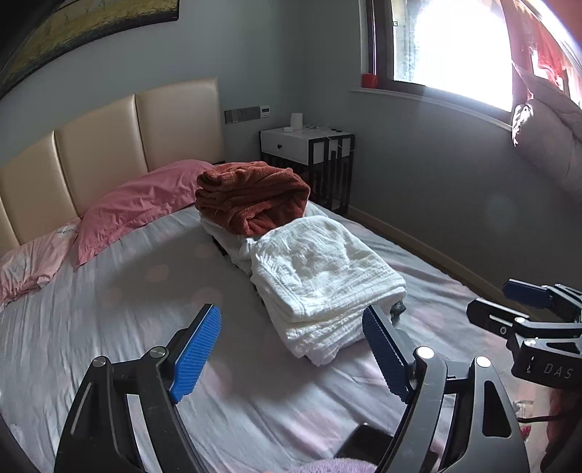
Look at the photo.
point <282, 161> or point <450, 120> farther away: Point <282, 161>
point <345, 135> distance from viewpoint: 47.2 in
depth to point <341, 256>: 16.9 in
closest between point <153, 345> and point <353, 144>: Point <153, 345>
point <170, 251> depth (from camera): 23.0 in
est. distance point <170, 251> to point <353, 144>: 47.9 in
